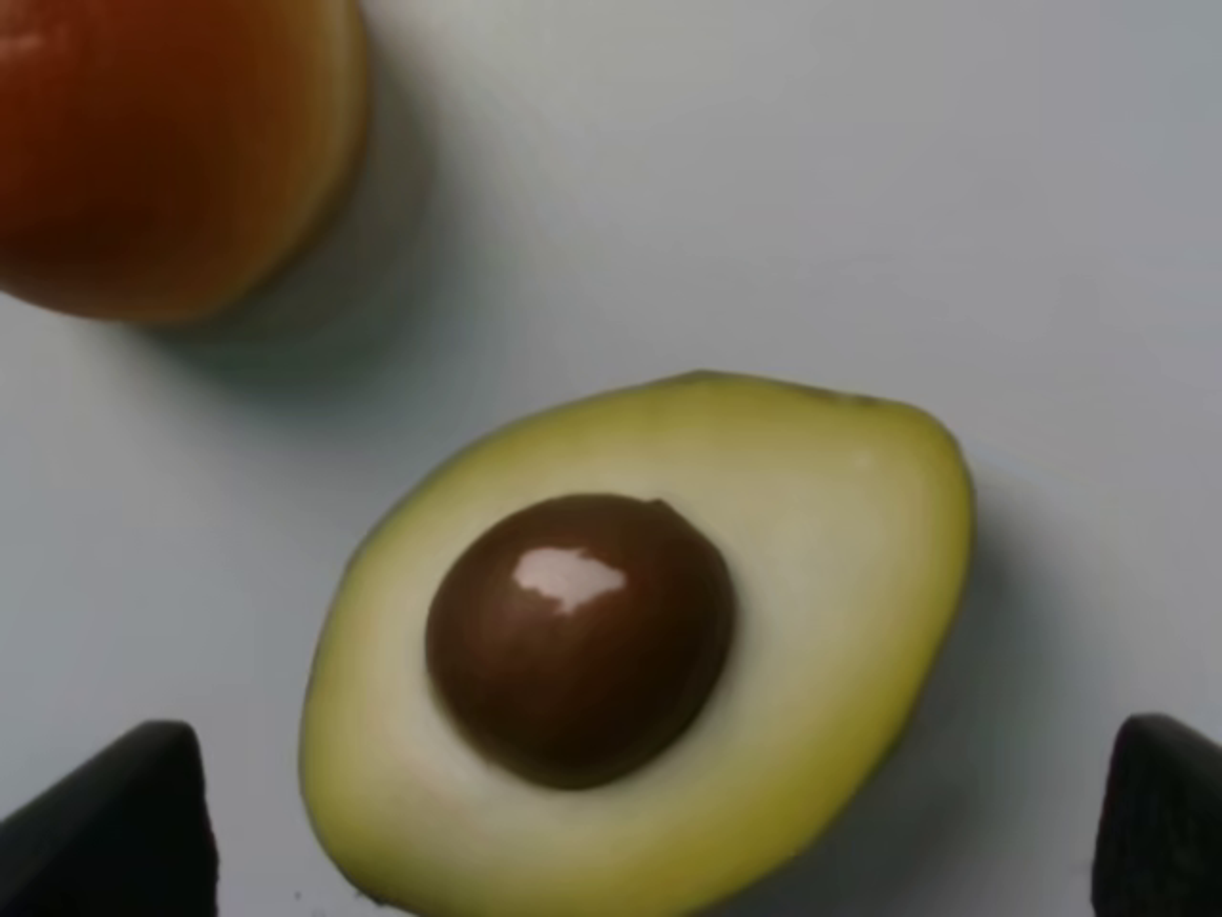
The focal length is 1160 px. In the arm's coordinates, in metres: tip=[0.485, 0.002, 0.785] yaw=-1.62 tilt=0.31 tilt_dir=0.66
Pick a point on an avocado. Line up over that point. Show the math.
Avocado: pixel (652, 631)
Where the gripper would land: (661, 691)
Gap right in the image ≈ -0.001 m
Gap up in the image ≈ 0.007 m
Image right, in the arm's axes = (cos(yaw), sin(yaw)) = (cos(-1.62), sin(-1.62)) = (-0.049, -0.999)
Image up, in the arm's axes = (-sin(yaw), cos(yaw)) = (0.999, -0.049)
Move = gap right × image right + gap up × image up = -0.001 × (-0.049, -0.999) + 0.007 × (0.999, -0.049) = (0.007, 0.001) m
New position = tip + move = (0.485, 0.002) + (0.007, 0.001) = (0.492, 0.003) m
Length of the move = √(0.007² + 0.001²) = 0.007 m
Lined up before moving (within 0.02 m)? 0.007 < 0.02, so yes
